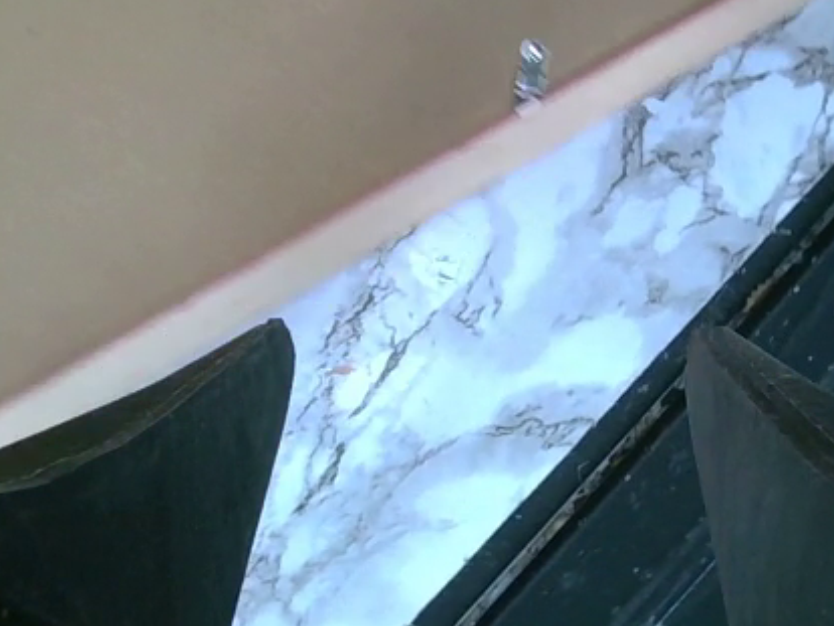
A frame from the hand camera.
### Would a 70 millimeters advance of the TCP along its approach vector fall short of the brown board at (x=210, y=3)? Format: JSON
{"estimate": true}

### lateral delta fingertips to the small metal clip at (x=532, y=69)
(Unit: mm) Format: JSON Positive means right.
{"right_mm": 8}

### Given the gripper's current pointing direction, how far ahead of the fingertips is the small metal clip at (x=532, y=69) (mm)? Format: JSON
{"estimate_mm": 125}

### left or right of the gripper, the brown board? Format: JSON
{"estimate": "left"}

